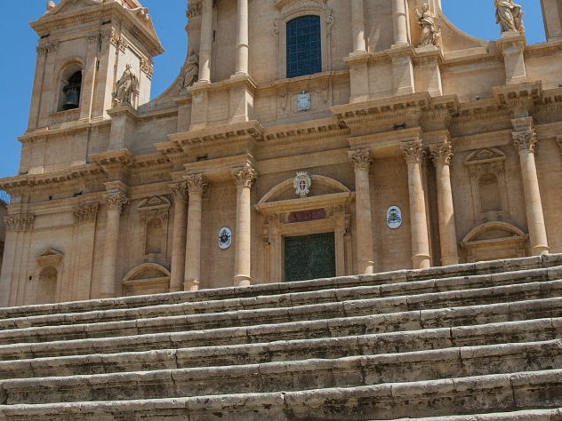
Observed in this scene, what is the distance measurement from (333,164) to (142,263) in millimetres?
6808

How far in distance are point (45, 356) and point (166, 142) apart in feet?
47.2

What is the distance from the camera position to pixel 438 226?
72.6 feet

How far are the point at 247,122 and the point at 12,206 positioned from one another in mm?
9441

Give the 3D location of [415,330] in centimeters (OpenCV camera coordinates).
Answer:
(159, 140, 948)

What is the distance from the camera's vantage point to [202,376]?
919 cm

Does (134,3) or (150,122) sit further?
(134,3)

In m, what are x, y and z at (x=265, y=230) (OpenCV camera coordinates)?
(-0.45, 0.57, 24.10)

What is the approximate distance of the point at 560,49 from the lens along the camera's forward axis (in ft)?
75.2

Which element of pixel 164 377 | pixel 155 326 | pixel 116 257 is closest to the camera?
pixel 164 377

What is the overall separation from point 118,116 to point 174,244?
5.26 metres

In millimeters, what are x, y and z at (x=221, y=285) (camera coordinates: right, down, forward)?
(-1701, 2153, 23725)

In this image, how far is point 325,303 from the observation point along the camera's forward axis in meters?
11.5

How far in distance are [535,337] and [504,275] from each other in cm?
251

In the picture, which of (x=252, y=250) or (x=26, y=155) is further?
(x=26, y=155)

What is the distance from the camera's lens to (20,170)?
28.6 meters

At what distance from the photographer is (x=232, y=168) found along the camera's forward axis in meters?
24.0

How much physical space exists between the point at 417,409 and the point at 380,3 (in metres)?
19.2

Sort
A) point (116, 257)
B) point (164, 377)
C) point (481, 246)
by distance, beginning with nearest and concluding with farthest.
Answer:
point (164, 377)
point (481, 246)
point (116, 257)

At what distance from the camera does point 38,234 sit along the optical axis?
90.0 ft

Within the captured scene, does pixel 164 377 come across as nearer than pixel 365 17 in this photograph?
Yes

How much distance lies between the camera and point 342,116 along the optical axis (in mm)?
23092

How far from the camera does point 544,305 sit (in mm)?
9375
